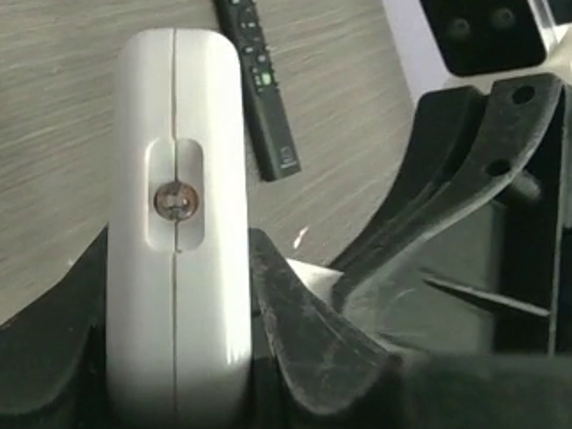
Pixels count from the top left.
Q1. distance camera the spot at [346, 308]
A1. About 19.6 cm

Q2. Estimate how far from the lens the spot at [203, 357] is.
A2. About 8.9 cm

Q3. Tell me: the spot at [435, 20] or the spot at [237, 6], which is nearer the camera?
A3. The spot at [435, 20]

